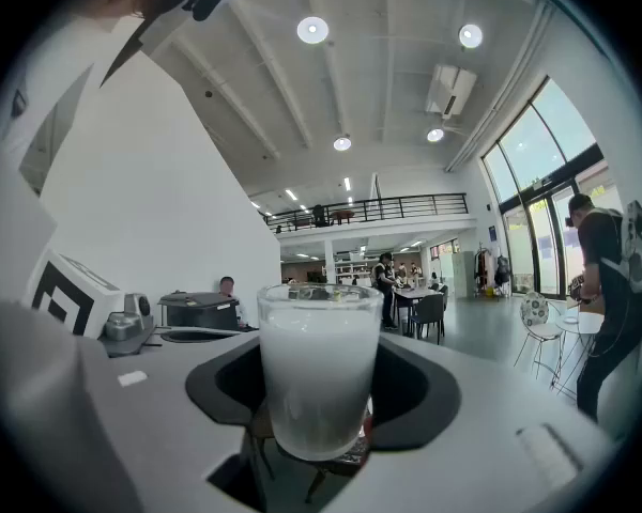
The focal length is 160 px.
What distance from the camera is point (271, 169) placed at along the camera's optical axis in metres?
5.478

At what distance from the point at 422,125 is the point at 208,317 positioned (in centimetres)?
634.7

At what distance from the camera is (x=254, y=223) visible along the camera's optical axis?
2.698m

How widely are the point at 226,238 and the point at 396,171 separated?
5.587 meters

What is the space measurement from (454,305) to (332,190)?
611.9 centimetres

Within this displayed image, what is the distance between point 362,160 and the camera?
4928 millimetres

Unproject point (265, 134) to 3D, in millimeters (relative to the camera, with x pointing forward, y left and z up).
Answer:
(4293, 1786, 3951)

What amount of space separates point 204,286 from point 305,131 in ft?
16.401

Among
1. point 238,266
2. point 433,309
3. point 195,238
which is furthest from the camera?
point 238,266

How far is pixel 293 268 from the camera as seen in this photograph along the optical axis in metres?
7.854

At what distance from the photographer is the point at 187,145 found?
1292mm

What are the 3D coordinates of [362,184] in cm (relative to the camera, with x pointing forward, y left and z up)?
(615.4, -169.0, 296.9)

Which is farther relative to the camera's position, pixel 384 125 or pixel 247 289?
pixel 384 125

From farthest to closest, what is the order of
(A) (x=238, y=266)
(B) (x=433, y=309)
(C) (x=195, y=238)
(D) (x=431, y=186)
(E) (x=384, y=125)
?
(D) (x=431, y=186), (E) (x=384, y=125), (A) (x=238, y=266), (B) (x=433, y=309), (C) (x=195, y=238)

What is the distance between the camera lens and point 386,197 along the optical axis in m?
5.006

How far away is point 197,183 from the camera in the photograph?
4.911ft

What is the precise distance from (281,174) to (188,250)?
505.4cm

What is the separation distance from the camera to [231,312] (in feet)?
3.719

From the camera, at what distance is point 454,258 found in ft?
15.312

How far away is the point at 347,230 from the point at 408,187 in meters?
2.687

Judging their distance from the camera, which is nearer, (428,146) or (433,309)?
(433,309)

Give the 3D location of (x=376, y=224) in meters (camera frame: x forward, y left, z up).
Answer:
(4.491, -1.605, 0.919)

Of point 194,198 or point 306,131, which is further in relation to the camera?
point 306,131
